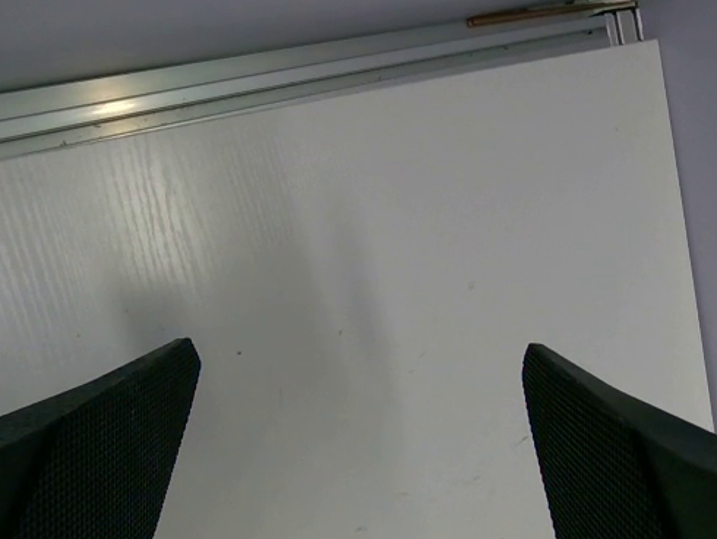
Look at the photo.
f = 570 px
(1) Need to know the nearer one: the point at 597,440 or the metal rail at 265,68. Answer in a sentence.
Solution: For the point at 597,440 versus the metal rail at 265,68, closer to the camera is the point at 597,440.
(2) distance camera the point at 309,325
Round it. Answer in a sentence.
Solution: Relative to the camera, the point at 309,325 sits at a depth of 15 inches.
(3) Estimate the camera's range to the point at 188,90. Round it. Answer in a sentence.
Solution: From the lens, the point at 188,90 is about 14 inches away.
